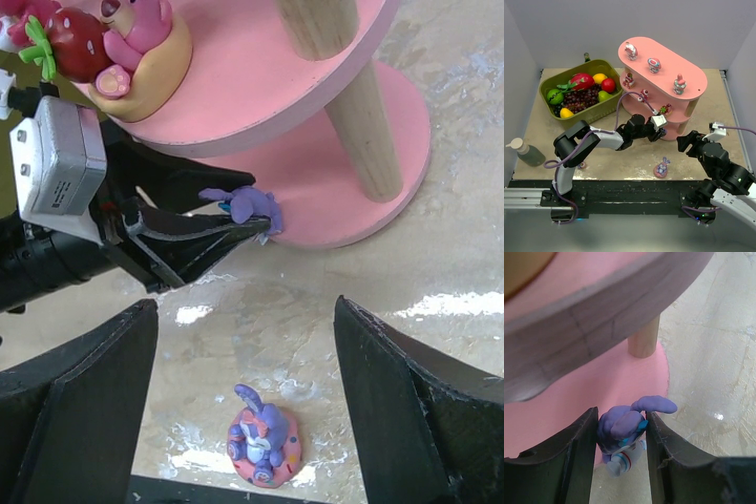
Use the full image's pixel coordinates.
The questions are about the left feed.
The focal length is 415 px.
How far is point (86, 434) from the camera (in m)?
0.085
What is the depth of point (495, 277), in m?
0.296
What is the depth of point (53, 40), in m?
0.176
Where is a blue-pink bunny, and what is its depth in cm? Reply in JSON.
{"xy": [263, 440], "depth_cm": 29.1}
